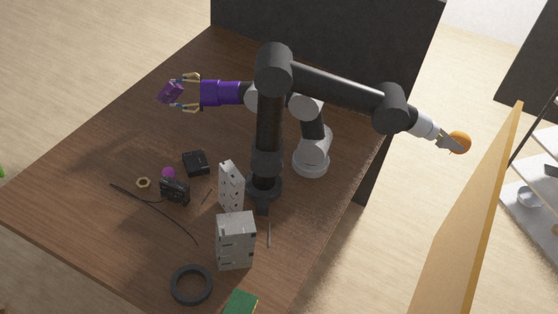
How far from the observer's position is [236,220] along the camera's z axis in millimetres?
1188

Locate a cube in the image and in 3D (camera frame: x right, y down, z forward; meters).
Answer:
(262,206), at (-0.048, 0.144, 1.387)

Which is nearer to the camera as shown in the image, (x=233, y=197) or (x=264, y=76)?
(x=264, y=76)

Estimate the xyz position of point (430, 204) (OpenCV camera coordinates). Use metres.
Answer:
(0.764, 0.241, 2.414)

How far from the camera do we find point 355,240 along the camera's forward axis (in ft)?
7.27

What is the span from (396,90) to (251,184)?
518 millimetres

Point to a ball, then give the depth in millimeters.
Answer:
(169, 172), 1439 millimeters

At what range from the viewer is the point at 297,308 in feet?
6.42

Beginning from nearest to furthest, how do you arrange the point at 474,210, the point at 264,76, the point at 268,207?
the point at 264,76
the point at 268,207
the point at 474,210

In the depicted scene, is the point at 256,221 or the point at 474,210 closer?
the point at 256,221

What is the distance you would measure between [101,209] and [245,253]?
1.487ft

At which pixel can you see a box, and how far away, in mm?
(175,190), 1363 mm

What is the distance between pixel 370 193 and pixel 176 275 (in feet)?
4.16

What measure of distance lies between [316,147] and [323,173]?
13.1 cm

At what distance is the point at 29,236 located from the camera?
1.28m

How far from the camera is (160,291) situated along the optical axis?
3.990 feet

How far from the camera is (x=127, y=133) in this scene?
1.58m

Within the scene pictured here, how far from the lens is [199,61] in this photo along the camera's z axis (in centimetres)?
188.8

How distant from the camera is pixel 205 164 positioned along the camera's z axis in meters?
1.49

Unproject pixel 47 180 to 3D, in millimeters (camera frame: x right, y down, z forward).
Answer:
(-687, 71, 1413)
